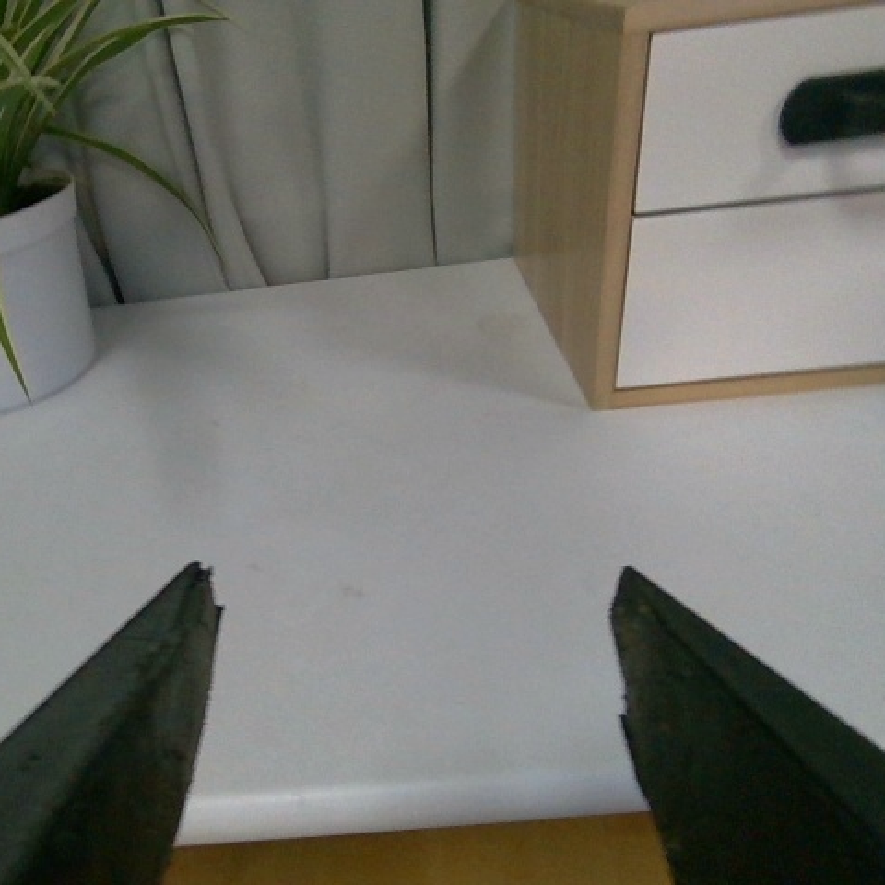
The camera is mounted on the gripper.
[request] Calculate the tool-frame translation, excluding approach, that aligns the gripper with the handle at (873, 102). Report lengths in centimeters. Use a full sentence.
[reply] Move the gripper 22 cm to the right and 4 cm up.
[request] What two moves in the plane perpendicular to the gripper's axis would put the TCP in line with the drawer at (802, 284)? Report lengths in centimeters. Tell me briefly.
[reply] Move 24 cm to the right and 4 cm down.
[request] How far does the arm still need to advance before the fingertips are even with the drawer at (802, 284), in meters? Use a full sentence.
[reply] The forward distance from the fingertips along the tool axis to the drawer at (802, 284) is 0.29 m.
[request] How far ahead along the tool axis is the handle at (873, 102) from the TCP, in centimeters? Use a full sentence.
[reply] The fingertips would come level with the handle at (873, 102) after a forward move of 27 cm.
